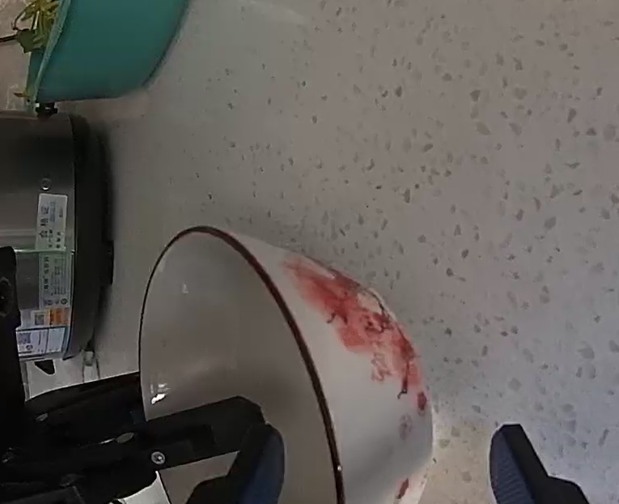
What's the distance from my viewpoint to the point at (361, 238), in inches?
6.9 inches
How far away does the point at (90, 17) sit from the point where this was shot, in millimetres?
259 millimetres
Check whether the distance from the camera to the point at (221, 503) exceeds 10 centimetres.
no
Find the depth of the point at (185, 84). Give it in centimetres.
29.8 centimetres
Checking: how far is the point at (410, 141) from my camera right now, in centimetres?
15.8 centimetres
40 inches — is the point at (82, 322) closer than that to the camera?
yes
